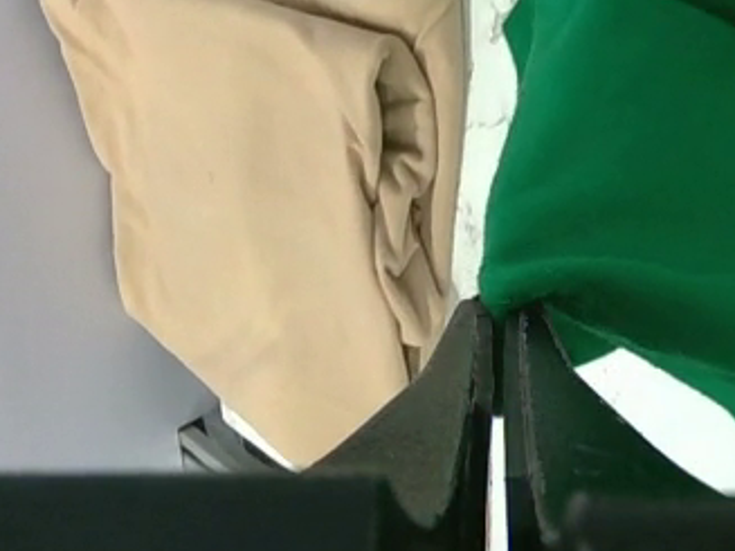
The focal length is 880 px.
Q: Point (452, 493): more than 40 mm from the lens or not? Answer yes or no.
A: Yes
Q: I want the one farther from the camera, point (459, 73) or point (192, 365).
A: point (192, 365)
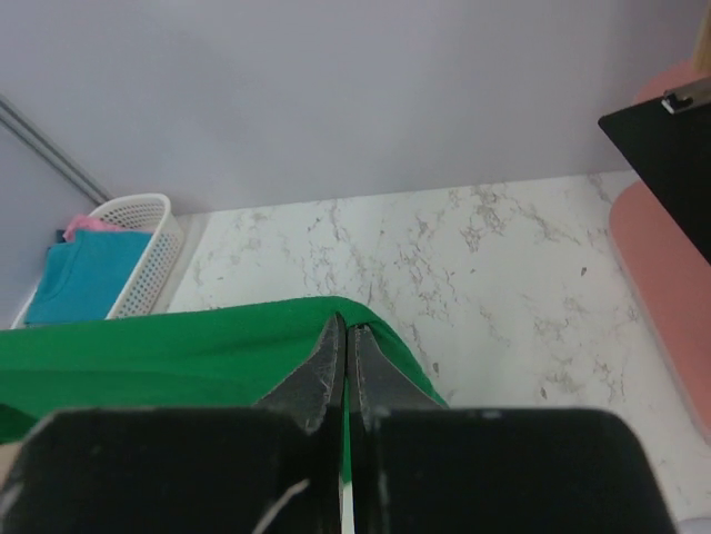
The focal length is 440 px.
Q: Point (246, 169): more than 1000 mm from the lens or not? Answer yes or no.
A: No
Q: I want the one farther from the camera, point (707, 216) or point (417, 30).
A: point (417, 30)
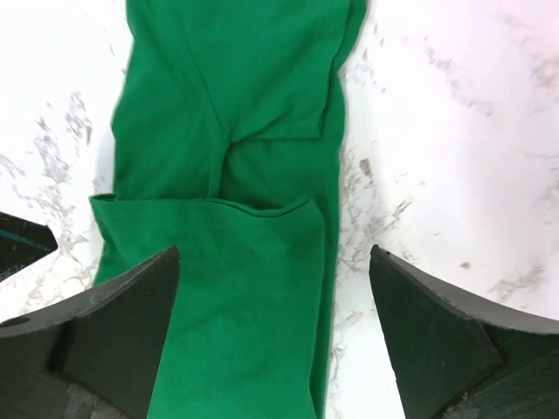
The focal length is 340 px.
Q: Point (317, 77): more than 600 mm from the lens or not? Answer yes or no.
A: No
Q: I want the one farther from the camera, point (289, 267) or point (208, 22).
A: point (208, 22)
